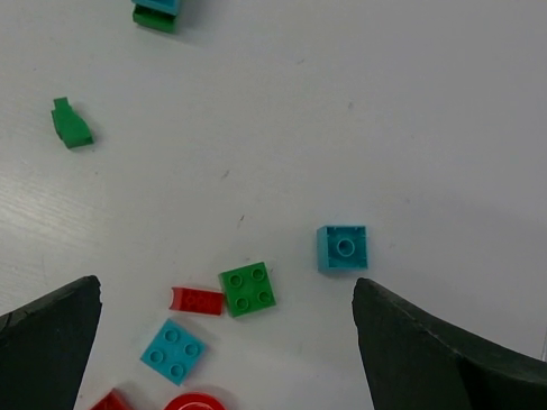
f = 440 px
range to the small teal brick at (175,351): 289 mm
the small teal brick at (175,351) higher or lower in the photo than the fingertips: Lower
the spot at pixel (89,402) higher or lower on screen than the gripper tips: Lower
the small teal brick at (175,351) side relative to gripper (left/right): Left
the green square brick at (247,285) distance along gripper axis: 86 mm
